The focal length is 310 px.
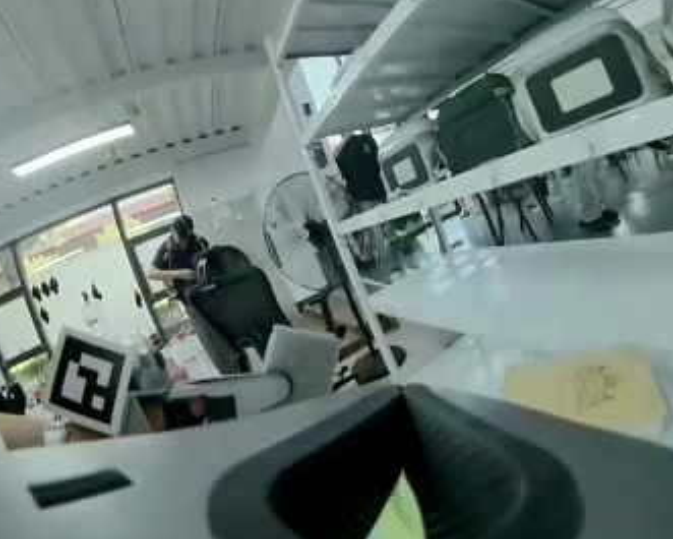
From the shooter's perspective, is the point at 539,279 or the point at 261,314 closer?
the point at 539,279

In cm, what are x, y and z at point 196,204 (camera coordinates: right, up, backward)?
(-190.4, 83.0, -401.5)

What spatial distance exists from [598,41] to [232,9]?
2605 millimetres

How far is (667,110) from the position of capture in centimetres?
21.5

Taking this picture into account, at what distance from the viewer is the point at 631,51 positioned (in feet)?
1.033

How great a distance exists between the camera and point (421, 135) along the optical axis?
90.9 centimetres

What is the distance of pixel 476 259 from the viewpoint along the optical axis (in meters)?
1.291

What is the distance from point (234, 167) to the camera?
4.214 metres

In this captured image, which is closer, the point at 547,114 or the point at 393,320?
the point at 547,114

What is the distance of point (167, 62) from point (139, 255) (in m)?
2.635

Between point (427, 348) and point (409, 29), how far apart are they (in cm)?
193.2

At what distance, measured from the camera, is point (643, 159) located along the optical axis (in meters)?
2.681

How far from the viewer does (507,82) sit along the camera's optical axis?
62.7 centimetres

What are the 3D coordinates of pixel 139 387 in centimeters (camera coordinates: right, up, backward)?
(-13.8, -8.3, -20.0)

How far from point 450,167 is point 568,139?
0.512 m

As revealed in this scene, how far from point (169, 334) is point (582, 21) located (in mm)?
4758

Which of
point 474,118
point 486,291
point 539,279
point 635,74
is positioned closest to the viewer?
point 635,74

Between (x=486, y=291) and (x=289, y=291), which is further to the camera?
(x=289, y=291)

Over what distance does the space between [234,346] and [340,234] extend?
77.5 centimetres

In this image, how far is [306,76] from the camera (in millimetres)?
4352

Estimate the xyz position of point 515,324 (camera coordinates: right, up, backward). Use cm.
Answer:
(43.4, -14.7, -67.3)

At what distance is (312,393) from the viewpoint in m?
0.288

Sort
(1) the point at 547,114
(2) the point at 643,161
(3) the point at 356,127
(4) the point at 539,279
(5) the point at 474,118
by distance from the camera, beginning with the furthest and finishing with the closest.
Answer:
(2) the point at 643,161 → (3) the point at 356,127 → (4) the point at 539,279 → (5) the point at 474,118 → (1) the point at 547,114
